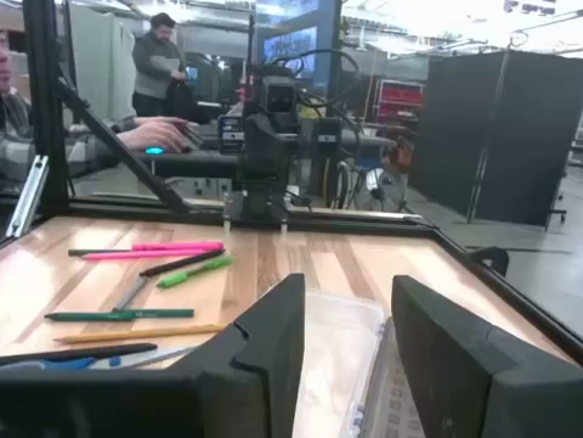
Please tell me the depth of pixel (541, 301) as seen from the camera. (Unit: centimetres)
253.9
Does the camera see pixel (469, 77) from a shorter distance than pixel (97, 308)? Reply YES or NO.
NO
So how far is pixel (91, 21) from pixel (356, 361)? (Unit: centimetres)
397.2
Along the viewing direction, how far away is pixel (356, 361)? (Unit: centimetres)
38.4
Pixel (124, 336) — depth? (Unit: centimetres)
40.6
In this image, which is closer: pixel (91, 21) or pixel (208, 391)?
pixel (208, 391)
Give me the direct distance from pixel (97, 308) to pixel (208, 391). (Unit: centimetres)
47.6
